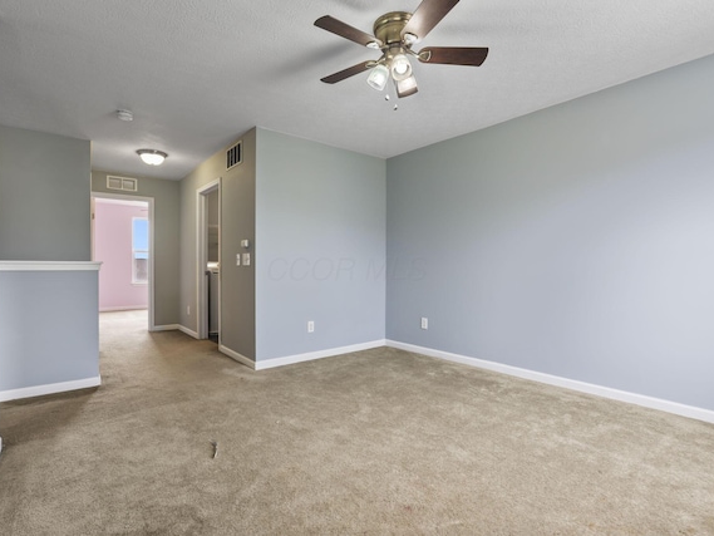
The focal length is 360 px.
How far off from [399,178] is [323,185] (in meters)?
1.08

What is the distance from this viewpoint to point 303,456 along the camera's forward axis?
200 centimetres

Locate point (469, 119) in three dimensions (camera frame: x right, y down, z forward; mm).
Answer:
(1099, -1448, 3540)

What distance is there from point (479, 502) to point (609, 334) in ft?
6.62

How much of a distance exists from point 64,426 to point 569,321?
3.89 m

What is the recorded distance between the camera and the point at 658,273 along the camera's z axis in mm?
2701

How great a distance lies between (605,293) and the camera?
2944mm

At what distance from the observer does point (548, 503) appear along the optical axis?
5.37 ft

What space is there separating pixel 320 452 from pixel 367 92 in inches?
105

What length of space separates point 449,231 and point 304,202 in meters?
1.67

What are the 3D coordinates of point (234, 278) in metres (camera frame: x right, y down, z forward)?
(-1.42, 0.12, 4.09)

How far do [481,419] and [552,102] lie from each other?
2710mm

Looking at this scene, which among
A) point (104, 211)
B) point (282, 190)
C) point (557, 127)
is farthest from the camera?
point (104, 211)

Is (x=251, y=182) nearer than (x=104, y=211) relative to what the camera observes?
Yes

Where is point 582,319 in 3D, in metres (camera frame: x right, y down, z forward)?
(1.89, 0.43, 3.07)

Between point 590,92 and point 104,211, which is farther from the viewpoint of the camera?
point 104,211

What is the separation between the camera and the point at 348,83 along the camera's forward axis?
280 cm

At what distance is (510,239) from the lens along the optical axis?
3546mm

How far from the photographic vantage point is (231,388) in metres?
3.08

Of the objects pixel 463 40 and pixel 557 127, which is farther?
pixel 557 127

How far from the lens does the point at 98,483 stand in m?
1.70

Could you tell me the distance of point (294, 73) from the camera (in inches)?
104

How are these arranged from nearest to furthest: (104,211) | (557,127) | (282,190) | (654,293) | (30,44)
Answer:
(30,44)
(654,293)
(557,127)
(282,190)
(104,211)
